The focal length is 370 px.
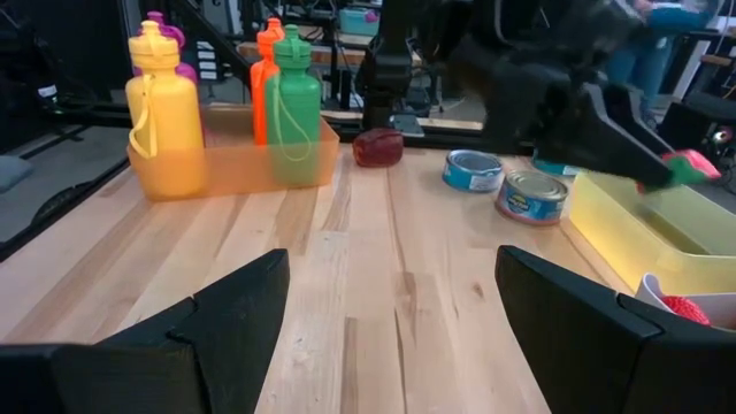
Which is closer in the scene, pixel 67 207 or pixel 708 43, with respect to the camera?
pixel 67 207

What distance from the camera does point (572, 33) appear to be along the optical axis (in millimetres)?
246

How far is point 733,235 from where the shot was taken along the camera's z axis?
39.3 cm

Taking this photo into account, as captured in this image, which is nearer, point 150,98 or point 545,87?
point 545,87

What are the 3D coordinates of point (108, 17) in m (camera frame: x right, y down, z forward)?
(-2.072, -1.500, 2.967)

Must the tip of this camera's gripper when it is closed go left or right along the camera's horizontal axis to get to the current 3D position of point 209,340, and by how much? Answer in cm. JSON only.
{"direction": "left", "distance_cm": 3.7}

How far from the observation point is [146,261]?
14.15 inches

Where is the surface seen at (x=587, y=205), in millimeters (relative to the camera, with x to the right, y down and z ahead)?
(268, 1, 451)

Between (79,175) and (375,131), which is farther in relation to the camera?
(79,175)

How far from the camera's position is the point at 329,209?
1.544ft

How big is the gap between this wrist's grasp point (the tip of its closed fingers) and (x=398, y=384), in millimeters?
195

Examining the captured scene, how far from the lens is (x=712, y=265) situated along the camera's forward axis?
32.6 centimetres

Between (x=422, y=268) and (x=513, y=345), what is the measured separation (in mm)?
112

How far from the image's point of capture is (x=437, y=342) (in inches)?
12.03

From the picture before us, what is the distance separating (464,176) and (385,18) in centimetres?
26.1

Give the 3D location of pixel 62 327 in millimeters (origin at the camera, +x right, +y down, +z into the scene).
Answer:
(-236, 95, 287)

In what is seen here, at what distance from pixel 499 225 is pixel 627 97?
8.27 inches

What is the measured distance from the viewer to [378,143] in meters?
0.567

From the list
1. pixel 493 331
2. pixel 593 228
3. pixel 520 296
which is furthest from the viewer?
pixel 593 228

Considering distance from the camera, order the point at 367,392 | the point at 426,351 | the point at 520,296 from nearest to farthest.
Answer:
the point at 520,296 < the point at 367,392 < the point at 426,351

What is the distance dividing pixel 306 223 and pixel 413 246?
12.7 centimetres

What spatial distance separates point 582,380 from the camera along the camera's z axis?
7.2cm

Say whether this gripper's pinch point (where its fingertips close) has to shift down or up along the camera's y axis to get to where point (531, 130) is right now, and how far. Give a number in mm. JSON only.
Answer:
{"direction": "up", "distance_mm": 69}

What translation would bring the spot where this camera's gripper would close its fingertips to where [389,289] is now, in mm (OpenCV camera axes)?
(11, 62, 246)

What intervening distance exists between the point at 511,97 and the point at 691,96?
3763mm

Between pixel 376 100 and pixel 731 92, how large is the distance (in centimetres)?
369.6

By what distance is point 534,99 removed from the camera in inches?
9.30
